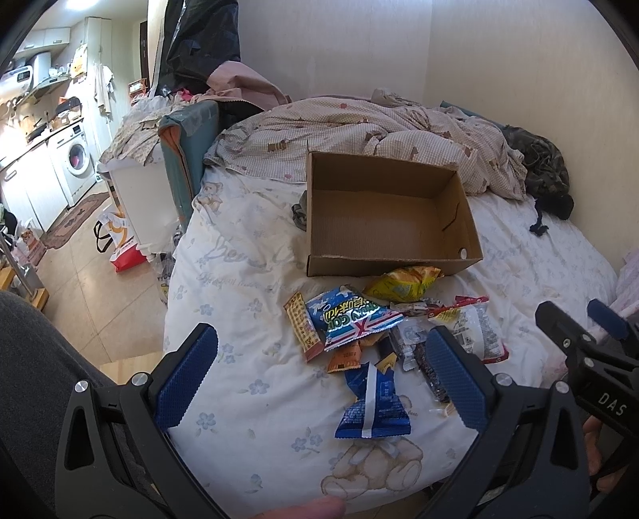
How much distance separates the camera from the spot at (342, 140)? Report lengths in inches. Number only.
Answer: 25.6
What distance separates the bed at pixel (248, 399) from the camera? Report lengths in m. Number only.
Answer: 0.235
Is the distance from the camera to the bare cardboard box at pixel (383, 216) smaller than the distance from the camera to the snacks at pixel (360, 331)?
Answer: No.
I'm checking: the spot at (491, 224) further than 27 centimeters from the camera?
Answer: Yes.
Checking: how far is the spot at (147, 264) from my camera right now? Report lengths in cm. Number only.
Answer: 96.7
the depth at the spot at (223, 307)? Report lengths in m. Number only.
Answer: 0.333
